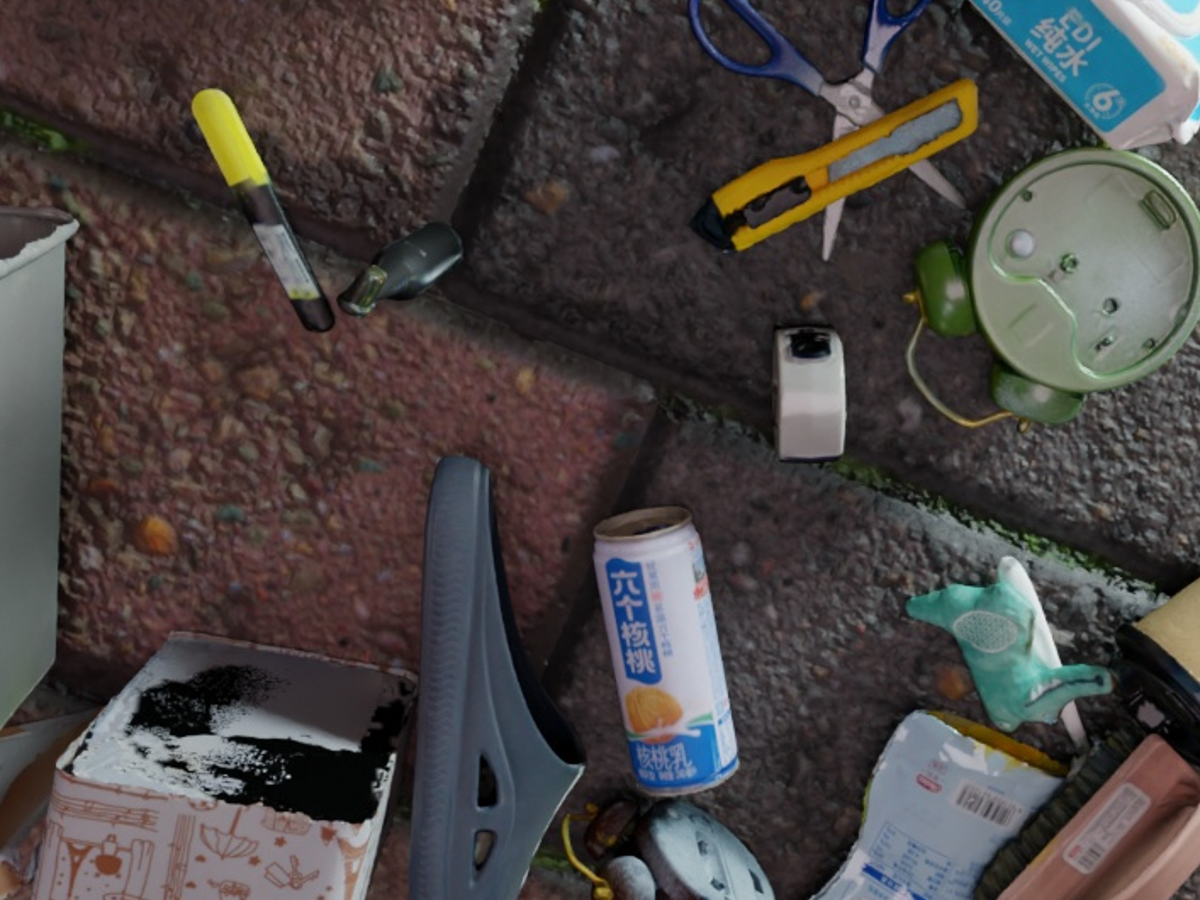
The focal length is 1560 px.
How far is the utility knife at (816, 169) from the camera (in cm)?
74.7
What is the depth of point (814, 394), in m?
0.734
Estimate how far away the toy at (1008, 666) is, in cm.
79.8
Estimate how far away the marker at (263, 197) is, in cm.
73.6
